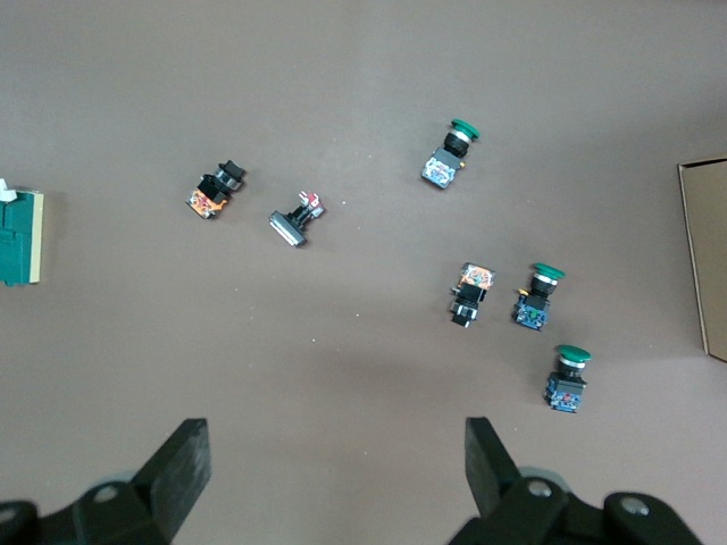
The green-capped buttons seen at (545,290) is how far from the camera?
0.534 m

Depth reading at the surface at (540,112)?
0.532 m

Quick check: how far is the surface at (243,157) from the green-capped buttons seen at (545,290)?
0.413 m

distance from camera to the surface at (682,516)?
0.575 m

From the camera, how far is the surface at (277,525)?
0.616 m

